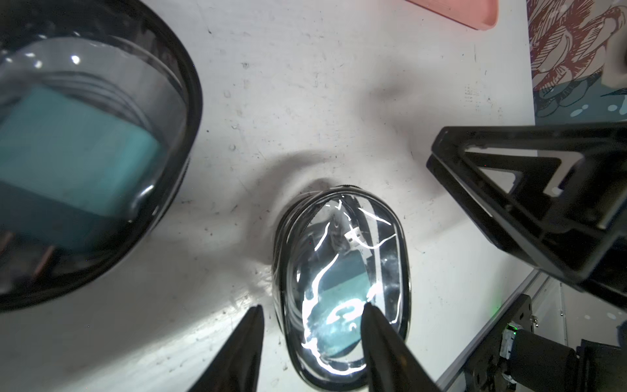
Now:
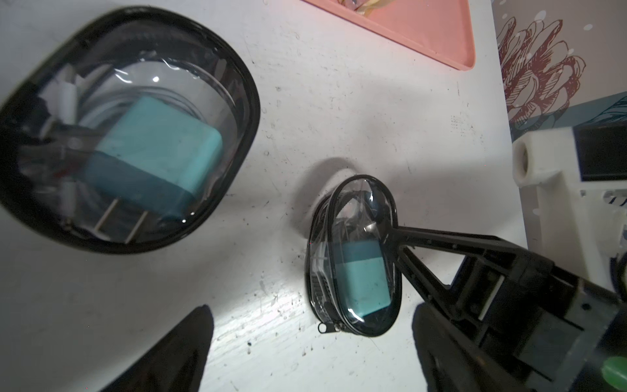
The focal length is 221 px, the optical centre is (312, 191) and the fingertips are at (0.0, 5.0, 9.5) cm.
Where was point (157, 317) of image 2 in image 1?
[103, 349]
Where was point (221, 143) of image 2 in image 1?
[155, 145]
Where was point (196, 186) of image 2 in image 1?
[114, 207]
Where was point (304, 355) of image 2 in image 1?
[286, 370]
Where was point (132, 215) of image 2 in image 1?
[32, 252]
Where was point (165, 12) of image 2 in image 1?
out of view
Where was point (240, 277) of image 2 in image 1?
[205, 295]
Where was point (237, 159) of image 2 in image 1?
[173, 167]
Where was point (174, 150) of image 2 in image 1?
[78, 162]
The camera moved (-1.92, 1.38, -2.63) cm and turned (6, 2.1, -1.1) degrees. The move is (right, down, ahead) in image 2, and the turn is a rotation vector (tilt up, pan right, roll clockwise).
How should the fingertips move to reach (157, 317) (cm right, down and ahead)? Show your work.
Same point in image 1: (103, 349)
Lens distortion: small
Without the rotation = (103, 349) rotated by (-6, -2.1, 1.1) degrees = (64, 389)
Disparity in x = 64 − 157 = -93 px
Pixels from centre = 64 − 312 = -248 px
Depth = (focal length × move right − pixels from centre × move ahead) ÷ disparity = (221 × (-1.92) − (-248) × (-2.63)) ÷ (-93) = (-424.32 − 652.24) ÷ (-93) = -1076.56 ÷ (-93) = 11.6 cm
Right of the camera ≈ -8.2 cm
Down from the camera ≈ 6.2 cm
Offset = (right, down, depth) − fingertips = (-8.2, 6.2, 11.6) − (0.0, 5.0, 9.5) = (-8.2, 1.2, 2.1) cm
Between the fingers? no
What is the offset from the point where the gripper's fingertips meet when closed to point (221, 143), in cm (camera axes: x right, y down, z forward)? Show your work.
Same point in image 1: (155, 145)
Lens distortion: small
Without the rotation = (155, 145) rotated by (-6, -2.1, 1.1) degrees = (146, 165)
Disparity in x = 146 − 221 = -75 px
Pixels from centre = 146 − 312 = -166 px
Depth = (focal length × move right − pixels from centre × move ahead) ÷ disparity = (221 × (-1.92) − (-166) × (-2.63)) ÷ (-75) = (-424.32 − 436.58) ÷ (-75) = -860.9 ÷ (-75) = 11.5 cm
Right of the camera ≈ -4.7 cm
Down from the camera ≈ -2.3 cm
Offset = (right, down, depth) − fingertips = (-4.7, -2.3, 11.5) − (0.0, 5.0, 9.5) = (-4.7, -7.3, 2.0) cm
Between the fingers? no
